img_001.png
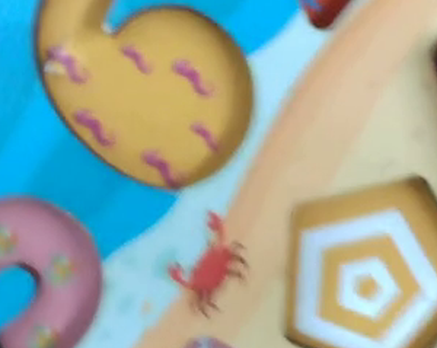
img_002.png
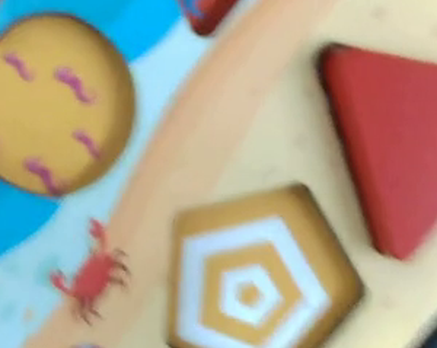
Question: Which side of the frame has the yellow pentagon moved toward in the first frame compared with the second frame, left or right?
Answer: right

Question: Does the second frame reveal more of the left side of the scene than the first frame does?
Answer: no

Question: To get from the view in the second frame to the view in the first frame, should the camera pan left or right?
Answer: left

